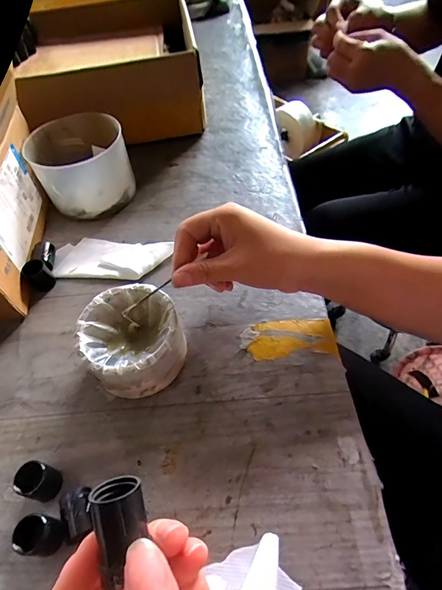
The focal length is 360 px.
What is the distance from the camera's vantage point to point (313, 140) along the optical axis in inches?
51.81

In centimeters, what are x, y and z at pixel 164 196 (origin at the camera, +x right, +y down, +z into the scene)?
(-7.2, -12.6, 46.8)

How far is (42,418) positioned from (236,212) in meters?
0.235

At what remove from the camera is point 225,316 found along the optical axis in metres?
0.354

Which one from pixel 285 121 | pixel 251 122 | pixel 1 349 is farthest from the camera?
pixel 285 121

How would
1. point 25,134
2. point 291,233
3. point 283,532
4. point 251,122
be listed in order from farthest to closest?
point 251,122, point 25,134, point 291,233, point 283,532

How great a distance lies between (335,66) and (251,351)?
0.457 metres

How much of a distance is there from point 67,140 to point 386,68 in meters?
0.445

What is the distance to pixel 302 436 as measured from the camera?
28.4cm

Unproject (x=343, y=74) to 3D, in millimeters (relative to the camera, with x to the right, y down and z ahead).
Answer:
(179, -322, 532)

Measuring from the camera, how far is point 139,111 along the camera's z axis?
0.498 m

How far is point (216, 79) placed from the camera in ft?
2.138

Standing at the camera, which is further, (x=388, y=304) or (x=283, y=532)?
(x=388, y=304)

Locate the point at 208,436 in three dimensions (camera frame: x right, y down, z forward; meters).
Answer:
(-0.010, 0.111, 0.287)

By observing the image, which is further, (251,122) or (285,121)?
(285,121)

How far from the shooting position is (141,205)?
463 millimetres

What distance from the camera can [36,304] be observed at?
38.1 centimetres

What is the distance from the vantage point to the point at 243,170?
0.488m

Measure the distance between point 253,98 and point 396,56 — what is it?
21.3cm

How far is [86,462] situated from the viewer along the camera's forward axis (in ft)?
0.928

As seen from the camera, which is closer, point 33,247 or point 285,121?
point 33,247

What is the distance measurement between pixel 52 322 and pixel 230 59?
61.5 centimetres

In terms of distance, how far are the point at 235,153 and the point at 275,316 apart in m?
0.271
